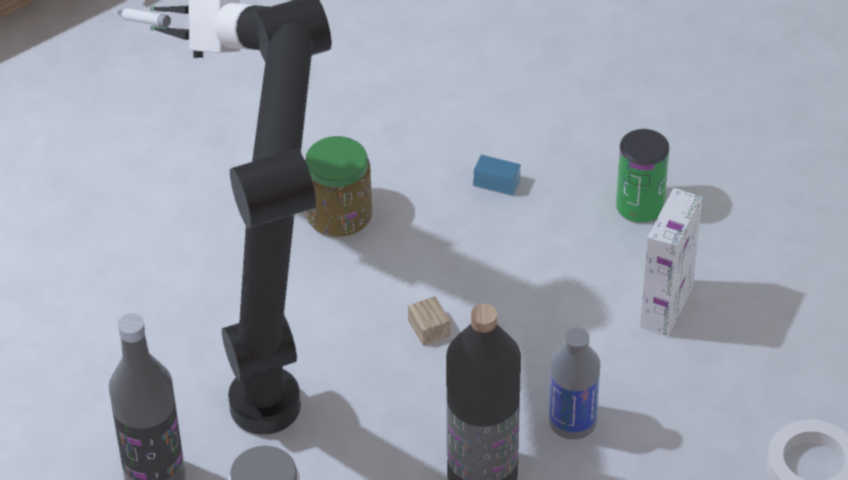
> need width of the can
0.2 ft
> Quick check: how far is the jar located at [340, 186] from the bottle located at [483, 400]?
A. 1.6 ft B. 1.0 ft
A
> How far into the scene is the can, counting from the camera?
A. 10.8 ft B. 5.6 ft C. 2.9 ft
A
